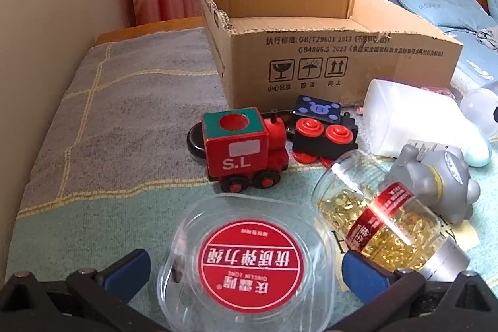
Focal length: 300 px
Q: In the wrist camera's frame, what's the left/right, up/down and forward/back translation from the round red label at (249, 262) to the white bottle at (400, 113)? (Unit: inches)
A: Right 4.3 in, up 3.3 in and forward 2.5 in.
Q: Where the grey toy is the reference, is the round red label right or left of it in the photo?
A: Left.
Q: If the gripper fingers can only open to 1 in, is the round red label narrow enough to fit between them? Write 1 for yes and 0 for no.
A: 0
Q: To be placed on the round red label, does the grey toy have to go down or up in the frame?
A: Down.
